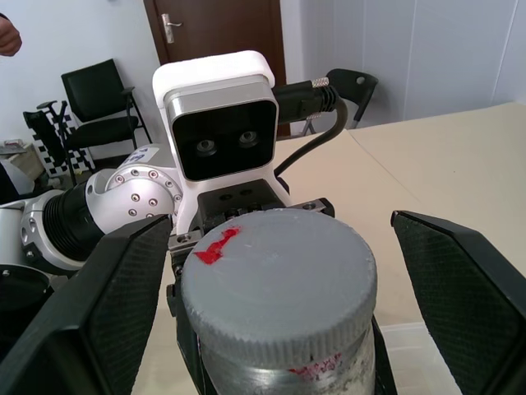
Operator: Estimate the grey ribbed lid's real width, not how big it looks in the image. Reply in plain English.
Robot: Edge to edge, the grey ribbed lid spans 4.4 cm.
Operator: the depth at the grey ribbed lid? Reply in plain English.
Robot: The distance from the camera to the grey ribbed lid is 6.7 cm.
